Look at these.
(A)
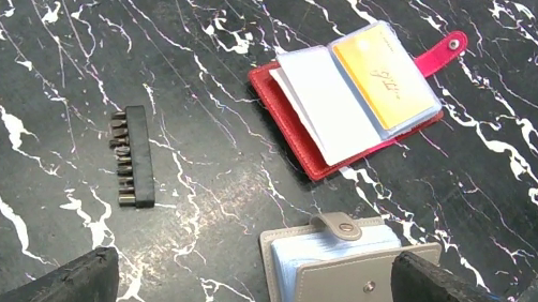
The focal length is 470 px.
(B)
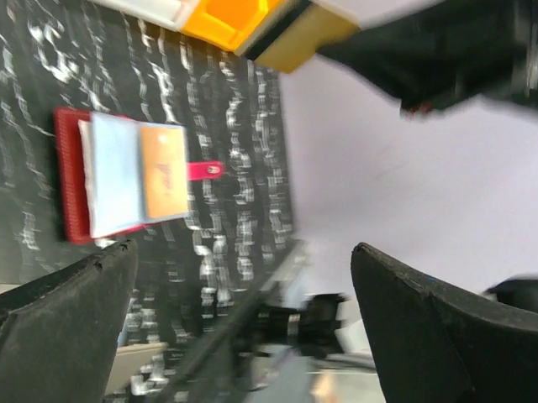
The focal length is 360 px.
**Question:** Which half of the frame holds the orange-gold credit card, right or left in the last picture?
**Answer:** left

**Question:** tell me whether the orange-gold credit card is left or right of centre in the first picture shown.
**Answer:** right

